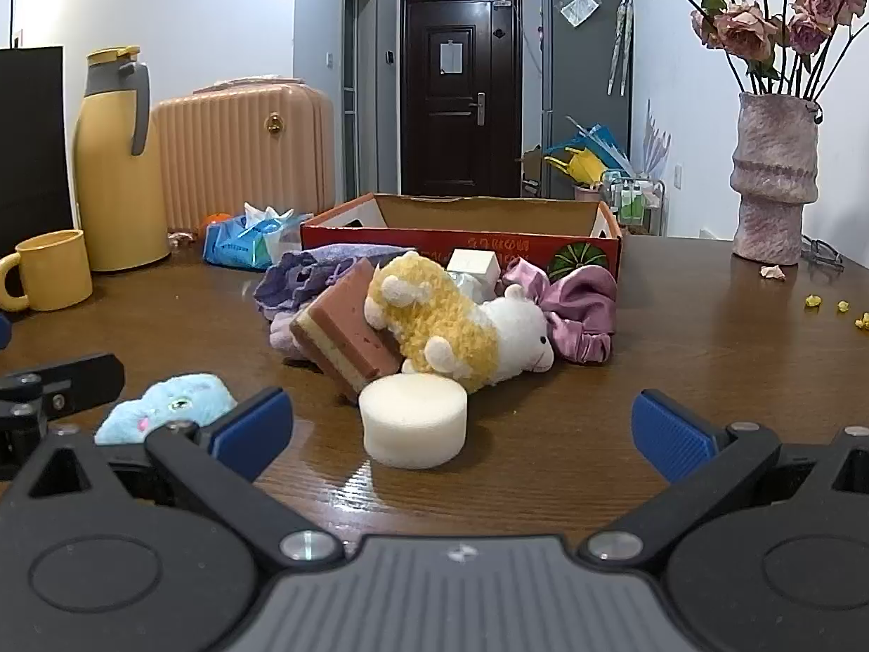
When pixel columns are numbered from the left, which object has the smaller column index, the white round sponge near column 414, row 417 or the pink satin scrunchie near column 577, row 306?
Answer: the white round sponge
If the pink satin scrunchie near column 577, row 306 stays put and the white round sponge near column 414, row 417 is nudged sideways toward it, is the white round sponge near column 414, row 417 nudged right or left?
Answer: right
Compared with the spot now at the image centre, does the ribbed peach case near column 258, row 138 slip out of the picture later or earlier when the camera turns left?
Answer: later
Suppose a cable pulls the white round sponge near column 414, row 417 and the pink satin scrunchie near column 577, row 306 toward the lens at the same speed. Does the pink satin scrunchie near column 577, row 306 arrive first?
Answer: no
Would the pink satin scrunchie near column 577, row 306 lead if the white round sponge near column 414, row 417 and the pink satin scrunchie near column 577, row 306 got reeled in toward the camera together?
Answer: no
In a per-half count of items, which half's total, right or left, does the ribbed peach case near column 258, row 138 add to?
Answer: left
